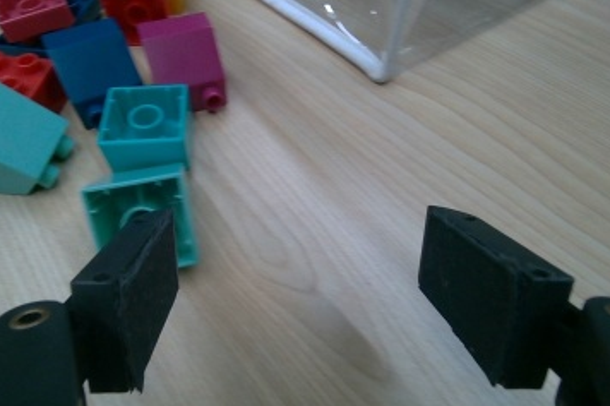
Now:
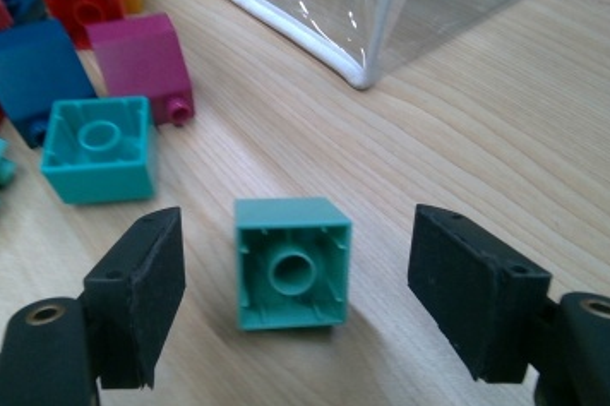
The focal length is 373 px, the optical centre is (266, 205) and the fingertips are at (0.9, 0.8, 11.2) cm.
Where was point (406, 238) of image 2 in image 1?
[418, 227]
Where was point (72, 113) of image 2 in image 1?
[123, 98]
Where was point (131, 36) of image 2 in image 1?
[173, 33]
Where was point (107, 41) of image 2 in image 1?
[153, 37]
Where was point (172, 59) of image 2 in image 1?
[208, 52]
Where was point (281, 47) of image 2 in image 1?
[307, 43]
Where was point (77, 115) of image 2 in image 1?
[127, 99]
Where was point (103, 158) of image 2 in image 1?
[148, 135]
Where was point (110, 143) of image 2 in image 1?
[154, 122]
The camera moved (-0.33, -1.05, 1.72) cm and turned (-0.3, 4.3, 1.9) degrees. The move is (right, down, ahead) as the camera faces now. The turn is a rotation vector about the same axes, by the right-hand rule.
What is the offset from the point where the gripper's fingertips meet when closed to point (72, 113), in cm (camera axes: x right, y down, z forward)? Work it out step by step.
Match in image 1: (123, 98)
Lens distortion: small
Without the rotation = (123, 98) rotated by (0.3, -4.3, -1.9) degrees = (86, 98)
Disparity in y = 98 - 113 = -15 px
Pixels from centre = 98 - 205 = -107 px
Depth = (focal length * move down - pixels from centre * move ahead) / disparity = (373 * (-1.05) - (-107) * 1.72) / (-15) = (-391.65 - (-184.04)) / (-15) = -207.61 / (-15) = 13.8 cm
Right of the camera = (x - centre x) * depth / focal length = (72 - 266) * 13.8 / 373 = -7.2 cm
Down from the camera = (y - centre y) * depth / focal length = (113 - 205) * 13.8 / 373 = -3.4 cm
Offset = (right, down, depth) - fingertips = (-7.2, -3.4, 13.8) - (0.9, 0.8, 11.2) = (-8.1, -4.2, 2.6) cm
Is that point where the fingertips would close? no
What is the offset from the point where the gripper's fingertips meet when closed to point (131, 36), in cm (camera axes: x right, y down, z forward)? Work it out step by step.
Match in image 1: (173, 33)
Lens distortion: small
Without the rotation = (173, 33) rotated by (0.3, -4.3, -1.9) degrees = (136, 30)
Disparity in y = 30 - 36 = -6 px, too small to triangulate
Depth ≈ 13.9 cm
Right of the camera = (x - centre x) * depth / focal length = (131 - 266) * 13.9 / 373 = -5.0 cm
Down from the camera = (y - centre y) * depth / focal length = (36 - 205) * 13.9 / 373 = -6.3 cm
Offset = (right, down, depth) - fingertips = (-5.0, -6.3, 13.9) - (0.9, 0.8, 11.2) = (-5.9, -7.1, 2.7) cm
Is that point where the fingertips would close? no
